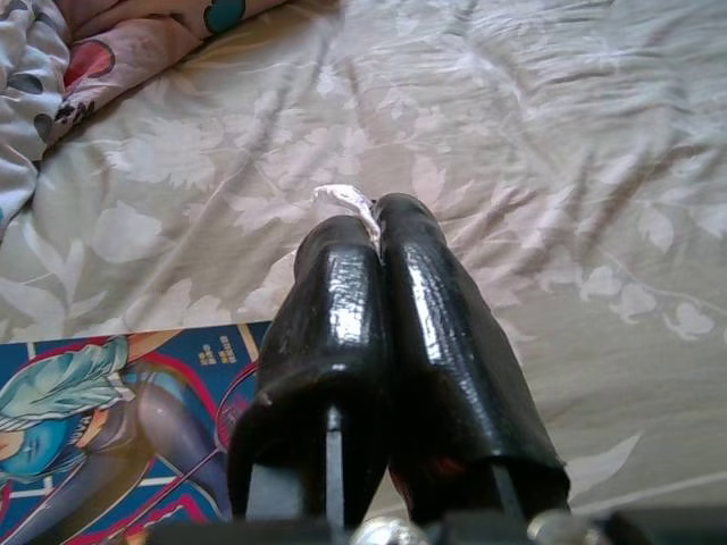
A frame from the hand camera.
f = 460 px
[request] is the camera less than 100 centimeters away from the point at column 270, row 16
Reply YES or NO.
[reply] YES
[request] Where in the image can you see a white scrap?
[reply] column 344, row 202
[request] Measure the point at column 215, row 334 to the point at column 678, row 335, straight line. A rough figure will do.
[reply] about 26 centimeters
